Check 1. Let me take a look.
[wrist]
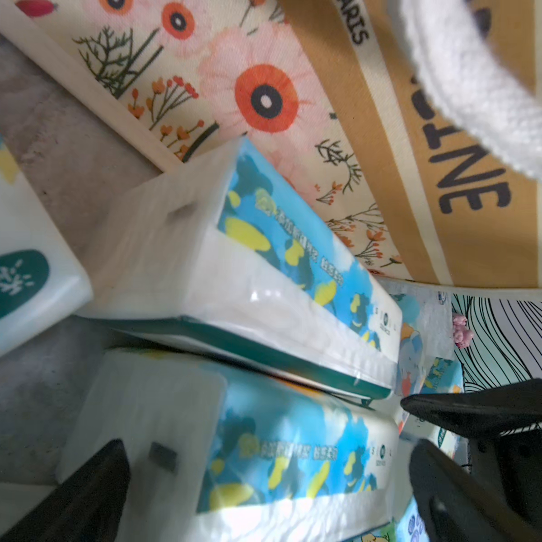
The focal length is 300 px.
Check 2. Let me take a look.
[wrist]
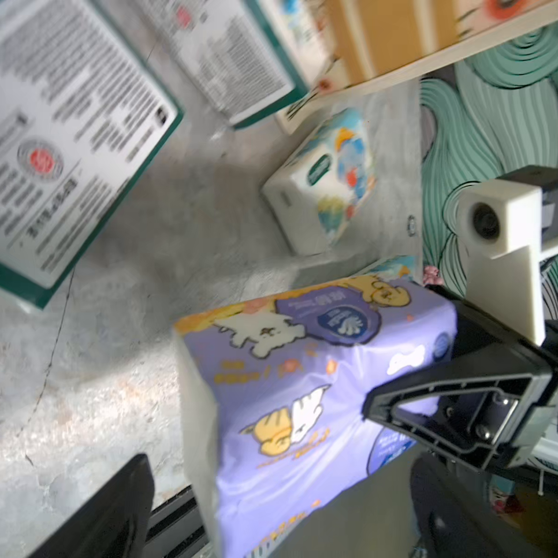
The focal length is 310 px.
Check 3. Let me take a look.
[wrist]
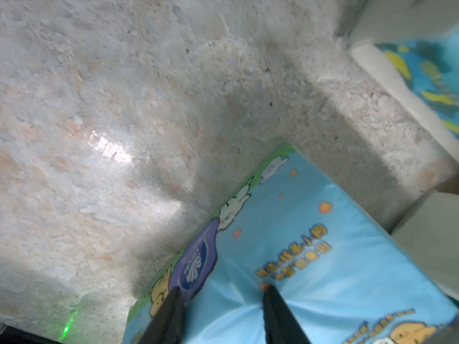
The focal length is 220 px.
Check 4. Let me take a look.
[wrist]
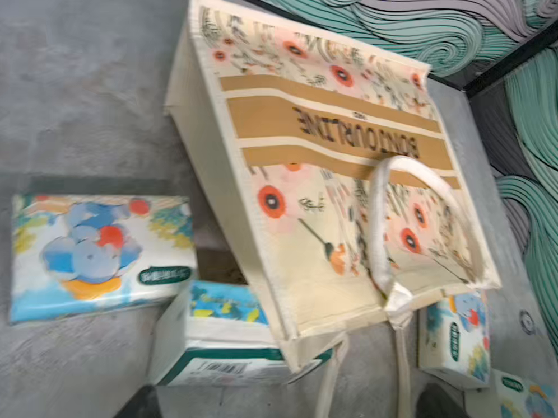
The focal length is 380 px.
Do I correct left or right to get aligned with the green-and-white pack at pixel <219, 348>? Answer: Left
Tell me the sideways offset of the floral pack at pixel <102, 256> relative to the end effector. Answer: Left by 15.0 centimetres
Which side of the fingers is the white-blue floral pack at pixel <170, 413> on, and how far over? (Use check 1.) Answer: Left by 3.1 centimetres
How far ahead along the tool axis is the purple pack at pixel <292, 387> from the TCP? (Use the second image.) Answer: Around 2.7 centimetres
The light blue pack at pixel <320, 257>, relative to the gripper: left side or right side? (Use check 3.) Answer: Right
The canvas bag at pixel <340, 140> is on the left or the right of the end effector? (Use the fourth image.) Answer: Right
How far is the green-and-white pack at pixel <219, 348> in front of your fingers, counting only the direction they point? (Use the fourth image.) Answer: Around 14.6 centimetres
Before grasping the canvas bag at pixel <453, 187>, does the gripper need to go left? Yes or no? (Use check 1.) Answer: No
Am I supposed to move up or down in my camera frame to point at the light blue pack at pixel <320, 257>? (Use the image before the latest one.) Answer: Up
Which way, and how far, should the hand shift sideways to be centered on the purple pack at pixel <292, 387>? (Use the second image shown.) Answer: Right by 0.3 centimetres
